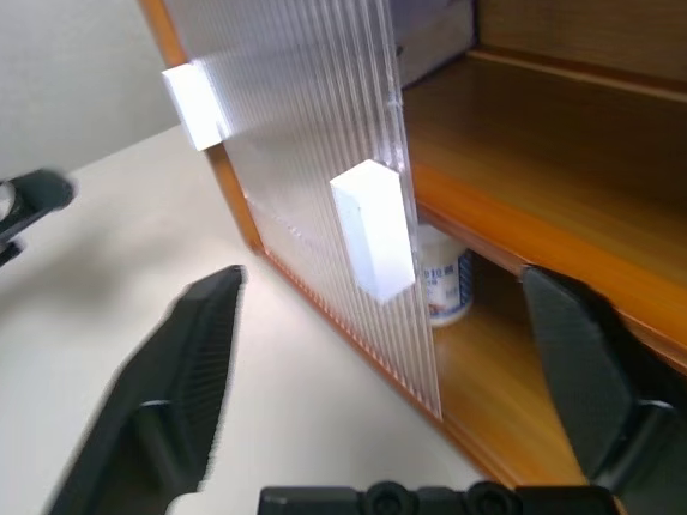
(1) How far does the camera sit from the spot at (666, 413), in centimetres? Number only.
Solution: 6.6
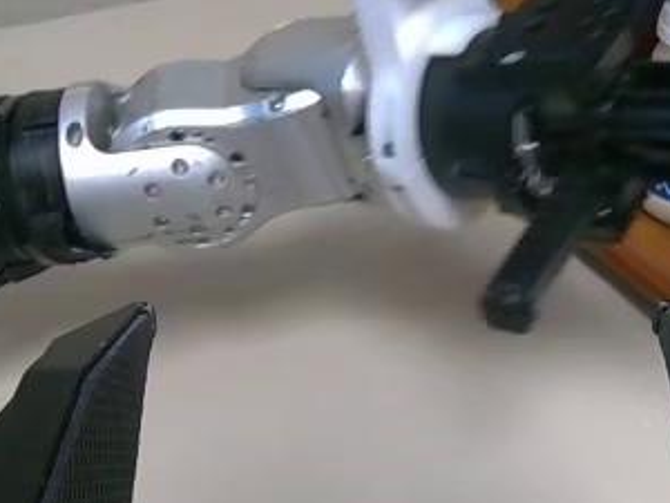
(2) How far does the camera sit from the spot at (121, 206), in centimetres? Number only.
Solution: 27.4
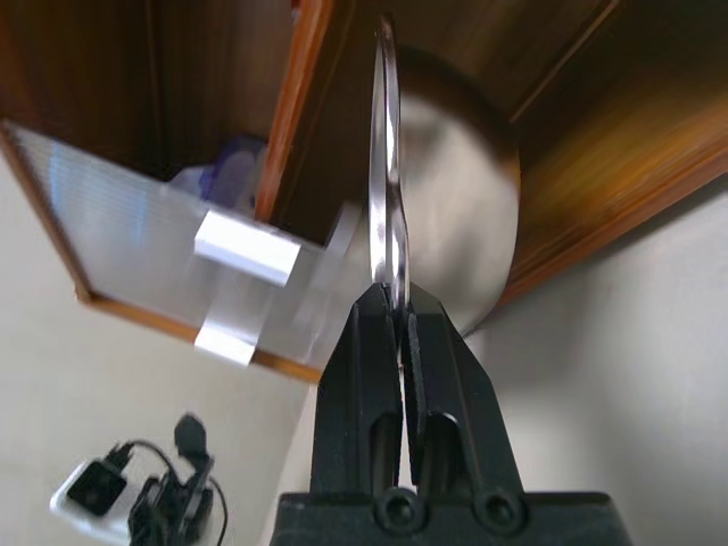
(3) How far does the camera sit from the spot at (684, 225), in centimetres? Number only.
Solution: 17.3
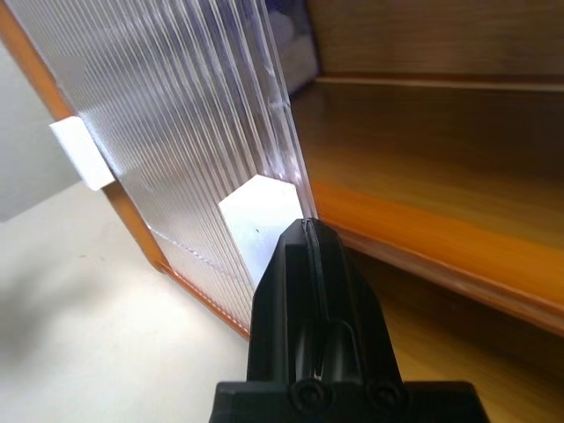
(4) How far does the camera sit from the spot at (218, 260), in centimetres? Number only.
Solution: 19.5
